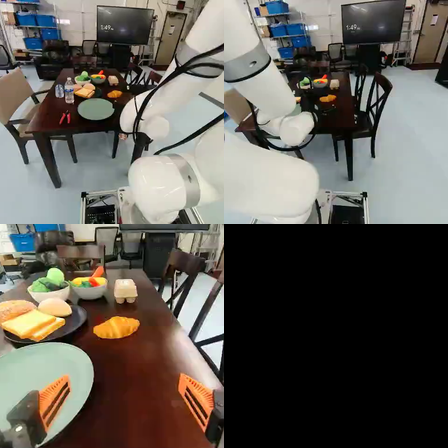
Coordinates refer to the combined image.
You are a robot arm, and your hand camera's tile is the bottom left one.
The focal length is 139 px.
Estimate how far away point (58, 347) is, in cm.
34.8
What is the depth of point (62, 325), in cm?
44.3
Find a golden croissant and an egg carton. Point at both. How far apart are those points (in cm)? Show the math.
Golden croissant: at (116, 327), depth: about 38.4 cm
Egg carton: at (125, 291), depth: about 55.1 cm
Offset across the image: about 17.2 cm
Depth offset = 55.1 - 38.4 = 16.7 cm
Total distance = sqrt(offset across the image^2 + depth offset^2) = sqrt(17.2^2 + 16.7^2) = 24.0 cm
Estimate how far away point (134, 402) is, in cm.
25.1
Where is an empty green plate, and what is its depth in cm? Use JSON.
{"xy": [21, 385], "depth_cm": 27.6}
